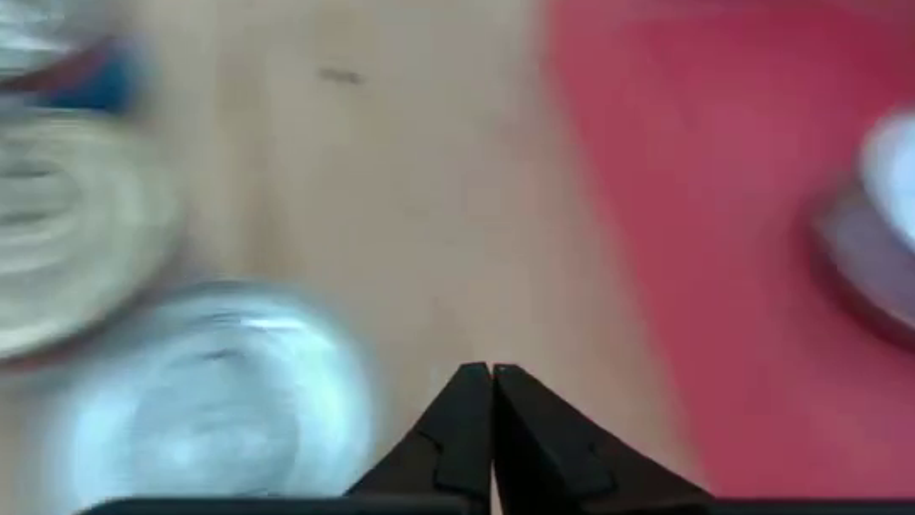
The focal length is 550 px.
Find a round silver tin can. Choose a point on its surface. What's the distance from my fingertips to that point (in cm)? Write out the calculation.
Where the fingertips would meet: pixel (486, 382), depth: about 10.9 cm
Round silver tin can: pixel (895, 226), depth: about 17.3 cm
Ahead = object depth - fingertip depth = 17.3 - 10.9 = 6.4 cm
Right of the fingertips: about 13.7 cm
Down from the fingertips: about -3.8 cm
Total distance = sqrt(ahead^2 + right^2 + down^2) = sqrt(6.4^2 + 13.7^2 + (-3.8)^2) = 15.6 cm
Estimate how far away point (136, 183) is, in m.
0.164
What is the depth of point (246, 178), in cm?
21.7
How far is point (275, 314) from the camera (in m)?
0.153
